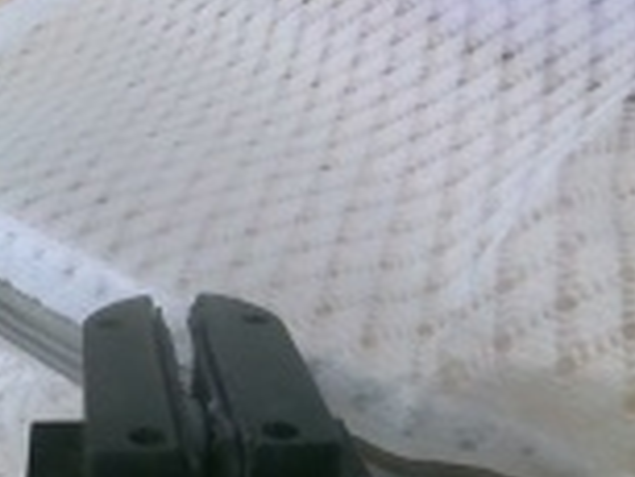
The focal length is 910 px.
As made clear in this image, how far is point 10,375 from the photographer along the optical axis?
0.483 feet

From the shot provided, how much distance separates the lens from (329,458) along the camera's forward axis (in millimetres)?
75

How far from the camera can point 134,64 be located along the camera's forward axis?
191mm

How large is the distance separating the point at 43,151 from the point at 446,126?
72mm

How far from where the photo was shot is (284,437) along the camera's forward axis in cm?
7.6

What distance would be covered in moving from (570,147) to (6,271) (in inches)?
3.44

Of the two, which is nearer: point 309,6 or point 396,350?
point 396,350

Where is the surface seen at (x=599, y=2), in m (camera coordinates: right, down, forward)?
(0.043, -0.037, 0.162)

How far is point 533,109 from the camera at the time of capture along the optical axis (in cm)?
16.0

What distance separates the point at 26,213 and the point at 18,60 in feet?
0.195

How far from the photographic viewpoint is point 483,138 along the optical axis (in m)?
0.161

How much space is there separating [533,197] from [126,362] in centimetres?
8.1

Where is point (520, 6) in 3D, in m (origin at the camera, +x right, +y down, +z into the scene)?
(0.033, -0.039, 0.169)

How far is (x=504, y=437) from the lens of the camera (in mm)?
106

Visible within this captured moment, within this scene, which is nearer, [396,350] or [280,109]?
[396,350]

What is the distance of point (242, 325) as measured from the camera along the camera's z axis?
0.095 meters

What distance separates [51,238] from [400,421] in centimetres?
5.7

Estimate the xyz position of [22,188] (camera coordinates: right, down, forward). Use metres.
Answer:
(-0.052, -0.009, 0.154)

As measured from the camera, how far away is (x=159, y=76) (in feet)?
0.616

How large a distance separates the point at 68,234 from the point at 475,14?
0.272 feet
